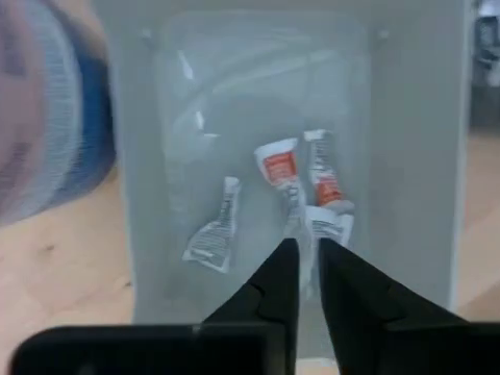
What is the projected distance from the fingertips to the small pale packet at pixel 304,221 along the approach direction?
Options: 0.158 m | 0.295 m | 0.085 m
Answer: 0.085 m
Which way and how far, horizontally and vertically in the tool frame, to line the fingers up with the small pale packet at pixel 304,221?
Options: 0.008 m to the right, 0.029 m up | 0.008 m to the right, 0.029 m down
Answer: 0.008 m to the right, 0.029 m down
